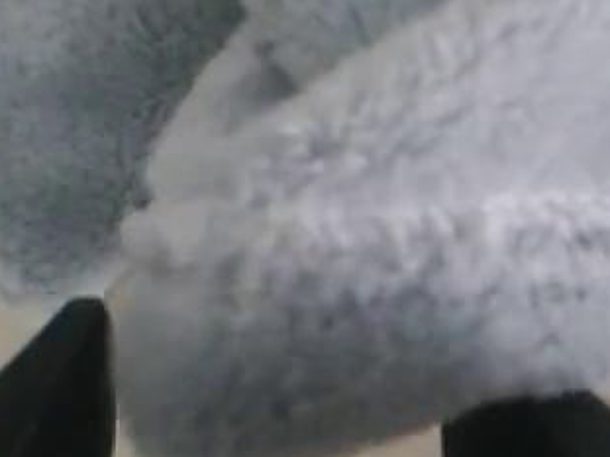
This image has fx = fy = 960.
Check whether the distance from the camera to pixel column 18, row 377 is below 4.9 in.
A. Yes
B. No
A. Yes
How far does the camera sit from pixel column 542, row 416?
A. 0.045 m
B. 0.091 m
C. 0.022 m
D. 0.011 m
B. 0.091 m
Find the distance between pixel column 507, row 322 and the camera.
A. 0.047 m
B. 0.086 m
B. 0.086 m
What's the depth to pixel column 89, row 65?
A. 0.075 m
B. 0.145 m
B. 0.145 m
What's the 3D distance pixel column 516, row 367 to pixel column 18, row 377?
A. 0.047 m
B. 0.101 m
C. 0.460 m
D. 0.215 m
A. 0.047 m
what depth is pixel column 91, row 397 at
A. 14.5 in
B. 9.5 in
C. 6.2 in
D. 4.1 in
D. 4.1 in
